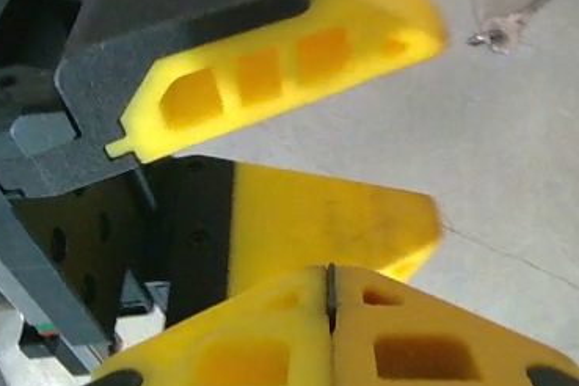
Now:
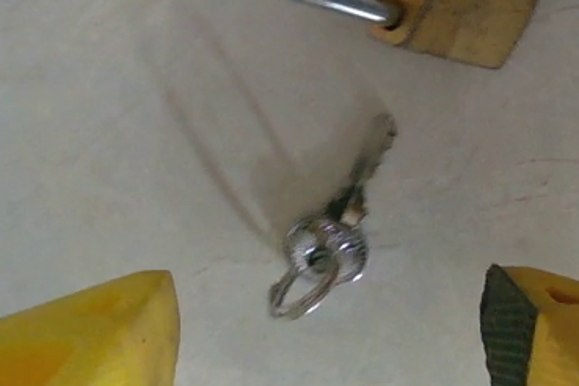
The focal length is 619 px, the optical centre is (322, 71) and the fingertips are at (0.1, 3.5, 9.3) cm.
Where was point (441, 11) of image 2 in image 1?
out of view
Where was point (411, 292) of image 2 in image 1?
[528, 68]
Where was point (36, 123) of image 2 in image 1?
out of view
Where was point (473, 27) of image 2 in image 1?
out of view
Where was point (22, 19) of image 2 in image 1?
out of view
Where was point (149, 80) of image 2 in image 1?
out of view
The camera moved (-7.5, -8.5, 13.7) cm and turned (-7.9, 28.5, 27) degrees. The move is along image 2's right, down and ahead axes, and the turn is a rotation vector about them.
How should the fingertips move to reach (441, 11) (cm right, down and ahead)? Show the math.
Same point in image 1: out of view, so can't triangulate
Depth by eye ~ 8.7 cm
Right of the camera = (x - centre x) * depth / focal length = (441 - 322) * 8.7 / 619 = 1.7 cm
Down from the camera = (y - centre y) * depth / focal length = (11 - 71) * 8.7 / 619 = -0.8 cm
From the fingertips = (right, down, depth) - fingertips = (1.7, -0.8, 8.7) - (0.1, 3.5, 9.3) = (1.6, -4.3, -0.6) cm
Is that point where the fingertips would close? no
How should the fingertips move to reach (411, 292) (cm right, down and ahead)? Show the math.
Same point in image 1: (528, 68)
Lens distortion: small
Without the rotation = (528, 68) rotated by (7.9, -28.5, -27) degrees = (179, -35)
Shift in y = -35 - 292 = -327 px
Pixels from centre = -35 - 71 = -106 px
Depth = (focal length * move down - pixels from centre * move ahead) / shift = (619 * (-8.5) - (-106) * 13.7) / (-327) = (-5261.5 - (-1452.2)) / (-327) = -3809.3 / (-327) = 11.6 cm
Right of the camera = (x - centre x) * depth / focal length = (411 - 322) * 11.6 / 619 = 1.7 cm
Down from the camera = (y - centre y) * depth / focal length = (292 - 71) * 11.6 / 619 = 4.1 cm
From the fingertips = (right, down, depth) - fingertips = (1.7, 4.1, 11.6) - (0.1, 3.5, 9.3) = (1.6, 0.6, 2.3) cm
Is that point where the fingertips would close? no
